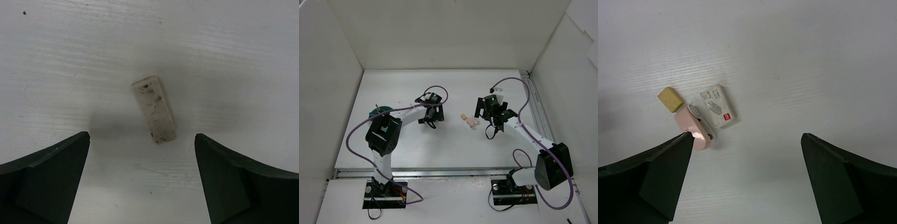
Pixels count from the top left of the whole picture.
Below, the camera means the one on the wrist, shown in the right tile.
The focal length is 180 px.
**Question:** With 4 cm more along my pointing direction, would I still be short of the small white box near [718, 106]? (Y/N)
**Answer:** Y

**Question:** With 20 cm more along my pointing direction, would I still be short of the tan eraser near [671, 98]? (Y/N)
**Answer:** N

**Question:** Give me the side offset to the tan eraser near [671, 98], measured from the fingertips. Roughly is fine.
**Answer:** Looks like 11 cm to the left.

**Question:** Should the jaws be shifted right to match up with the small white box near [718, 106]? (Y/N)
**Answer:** N

